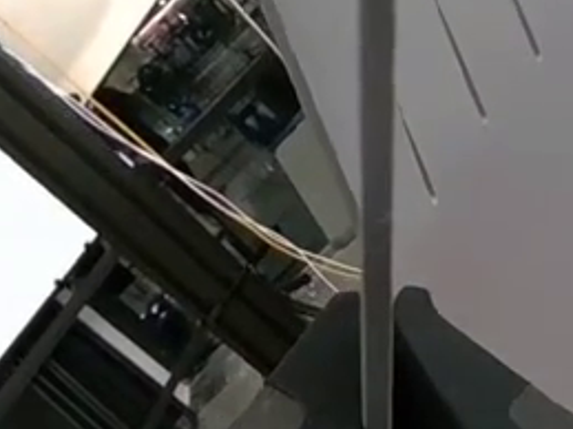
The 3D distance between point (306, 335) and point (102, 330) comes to 10.1 feet.
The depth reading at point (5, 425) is 7.4 feet.
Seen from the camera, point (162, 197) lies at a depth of 1.4 feet.
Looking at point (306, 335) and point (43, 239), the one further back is point (43, 239).
